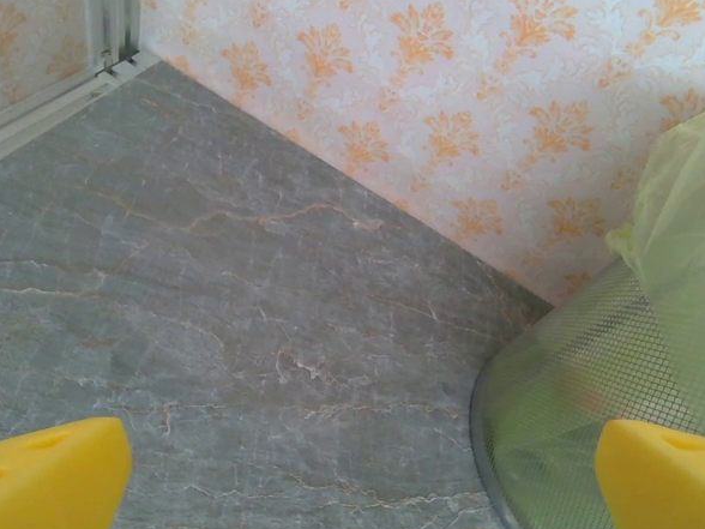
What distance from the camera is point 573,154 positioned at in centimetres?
40.9

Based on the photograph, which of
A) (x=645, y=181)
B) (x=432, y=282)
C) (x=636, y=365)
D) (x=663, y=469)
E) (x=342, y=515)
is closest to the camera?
(x=663, y=469)

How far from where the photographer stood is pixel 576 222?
0.45 meters

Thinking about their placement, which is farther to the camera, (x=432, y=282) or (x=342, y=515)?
(x=432, y=282)

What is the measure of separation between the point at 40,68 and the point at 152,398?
36.0 centimetres

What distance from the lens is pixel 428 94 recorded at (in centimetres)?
42.7

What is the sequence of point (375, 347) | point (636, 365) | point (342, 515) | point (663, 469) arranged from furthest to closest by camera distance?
1. point (375, 347)
2. point (342, 515)
3. point (636, 365)
4. point (663, 469)

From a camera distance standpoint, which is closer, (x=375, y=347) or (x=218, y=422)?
(x=218, y=422)

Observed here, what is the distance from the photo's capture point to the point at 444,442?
1.245ft

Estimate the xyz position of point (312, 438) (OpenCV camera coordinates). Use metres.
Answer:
(-0.029, 0.126, 0.342)

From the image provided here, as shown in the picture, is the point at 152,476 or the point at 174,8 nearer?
the point at 152,476

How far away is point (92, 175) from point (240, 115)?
16.5cm

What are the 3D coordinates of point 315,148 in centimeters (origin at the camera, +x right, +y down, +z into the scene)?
(-4.0, -12.6, 51.2)

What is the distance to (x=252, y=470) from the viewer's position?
0.32 m

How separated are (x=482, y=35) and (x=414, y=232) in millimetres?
197

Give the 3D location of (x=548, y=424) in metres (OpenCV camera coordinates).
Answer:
(0.131, 0.107, 0.312)

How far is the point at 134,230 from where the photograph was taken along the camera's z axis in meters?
0.38

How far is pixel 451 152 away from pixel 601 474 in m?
0.40

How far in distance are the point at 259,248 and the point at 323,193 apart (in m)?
0.10

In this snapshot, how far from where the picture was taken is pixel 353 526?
32.0 centimetres

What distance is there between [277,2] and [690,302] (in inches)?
15.79

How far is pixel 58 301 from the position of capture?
327 millimetres

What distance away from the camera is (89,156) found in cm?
40.0
